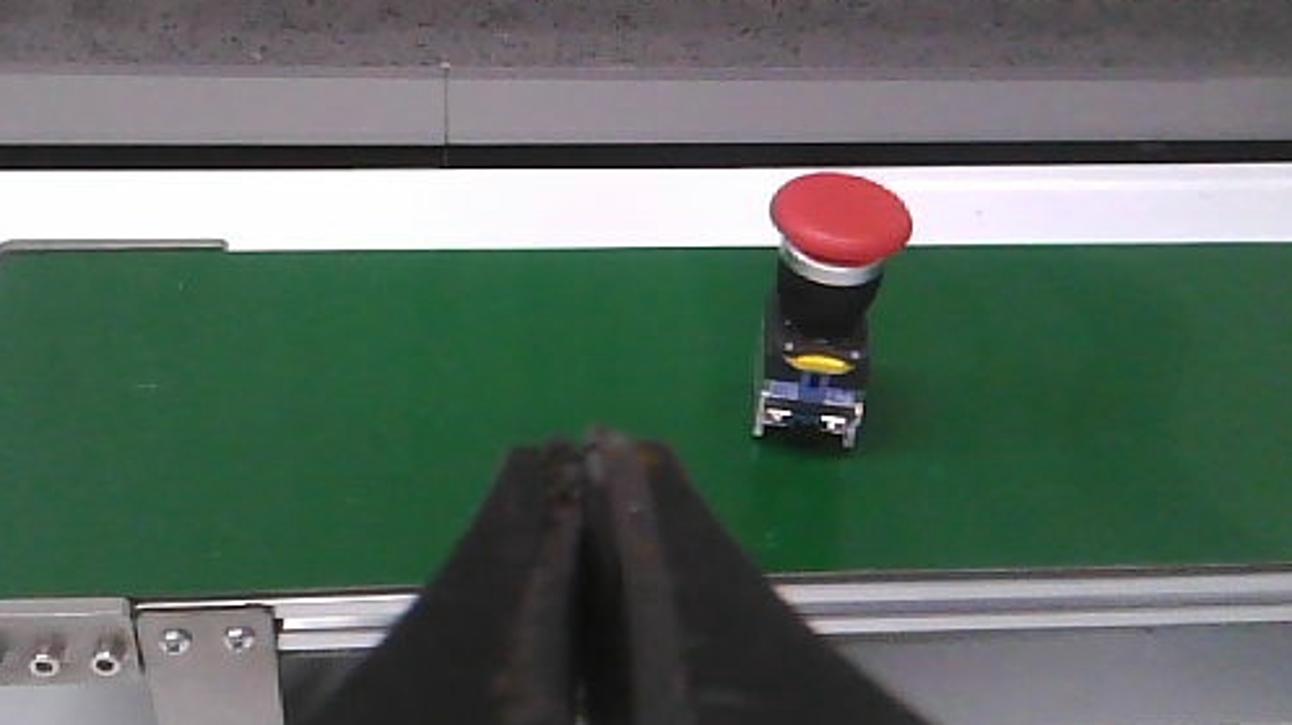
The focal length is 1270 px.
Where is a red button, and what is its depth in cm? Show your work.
Location: (838, 216)
Endpoints: (770, 209), (911, 229)
Span in pixels = √((911 - 770)² + (229 - 209)²) = 142 px
Physical span ≈ 3.8 cm
Depth = focal length × physical span / span in pixels = 1270 × 3.8 / 142 = 34.0 cm
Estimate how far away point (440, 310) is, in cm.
42.0
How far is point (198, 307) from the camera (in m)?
0.414
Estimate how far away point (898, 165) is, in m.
0.644
